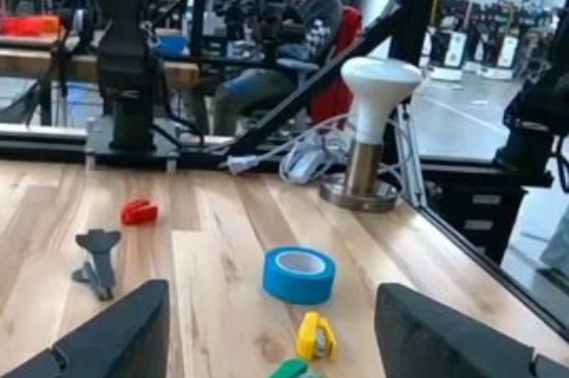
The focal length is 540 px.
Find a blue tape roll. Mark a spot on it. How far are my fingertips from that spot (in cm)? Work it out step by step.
Where the fingertips would meet: at (277, 319), depth ≈ 11.0 cm
Blue tape roll: at (298, 268), depth ≈ 47.5 cm
Forward = object depth − fingertip depth = 47.5 − 11.0 = 36.5 cm
Right of the fingertips ≈ 5.3 cm
Down from the fingertips ≈ 1.9 cm
Total distance = √(forward² + right² + down²) = √(36.5² + 5.3² + 1.9²) = 36.9 cm
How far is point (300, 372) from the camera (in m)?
0.346
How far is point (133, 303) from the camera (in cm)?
9.4
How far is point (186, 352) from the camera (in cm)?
38.0
